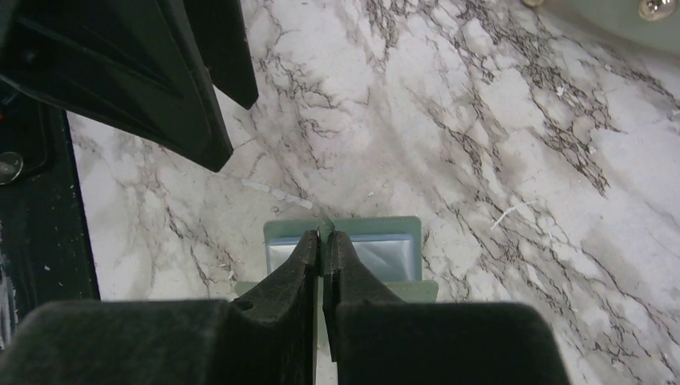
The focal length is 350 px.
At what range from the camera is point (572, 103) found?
0.279 metres

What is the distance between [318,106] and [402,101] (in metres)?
0.071

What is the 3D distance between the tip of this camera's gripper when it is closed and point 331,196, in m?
0.121

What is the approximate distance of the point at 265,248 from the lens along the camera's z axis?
0.850ft

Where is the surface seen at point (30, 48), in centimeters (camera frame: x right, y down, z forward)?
(-10.4, -4.9, 11.4)

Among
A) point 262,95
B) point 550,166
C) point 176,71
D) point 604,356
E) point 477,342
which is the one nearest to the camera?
point 477,342

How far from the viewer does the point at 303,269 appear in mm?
98

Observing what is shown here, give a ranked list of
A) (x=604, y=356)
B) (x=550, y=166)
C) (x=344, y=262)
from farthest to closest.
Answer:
(x=550, y=166), (x=604, y=356), (x=344, y=262)

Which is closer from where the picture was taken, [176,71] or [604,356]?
[176,71]

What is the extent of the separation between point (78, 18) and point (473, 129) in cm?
25.3

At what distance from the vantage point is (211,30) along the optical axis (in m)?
0.189

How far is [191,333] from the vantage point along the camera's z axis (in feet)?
0.104

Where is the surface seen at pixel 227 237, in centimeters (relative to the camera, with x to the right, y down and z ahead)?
(-8.8, 3.2, 26.6)

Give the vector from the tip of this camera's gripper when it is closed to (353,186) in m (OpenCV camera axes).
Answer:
(0.015, -0.025, 0.121)

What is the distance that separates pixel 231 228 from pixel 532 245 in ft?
0.730

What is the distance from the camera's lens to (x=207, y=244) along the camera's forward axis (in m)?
0.266

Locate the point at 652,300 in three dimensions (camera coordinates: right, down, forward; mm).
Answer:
(207, 71, 230)

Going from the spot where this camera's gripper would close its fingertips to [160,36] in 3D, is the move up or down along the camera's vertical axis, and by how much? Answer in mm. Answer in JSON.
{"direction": "up", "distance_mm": 73}

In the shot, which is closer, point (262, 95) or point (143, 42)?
point (143, 42)

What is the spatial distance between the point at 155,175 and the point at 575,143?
1.107 feet

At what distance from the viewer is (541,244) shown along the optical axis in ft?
0.809

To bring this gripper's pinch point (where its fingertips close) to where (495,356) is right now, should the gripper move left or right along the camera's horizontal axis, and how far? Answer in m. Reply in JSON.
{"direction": "right", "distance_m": 0.020}

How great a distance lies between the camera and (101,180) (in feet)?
0.952

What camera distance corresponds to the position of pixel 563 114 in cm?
27.6

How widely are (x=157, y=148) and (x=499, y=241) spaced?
0.284 meters

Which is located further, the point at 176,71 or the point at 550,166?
the point at 550,166

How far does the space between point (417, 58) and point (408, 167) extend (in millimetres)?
103
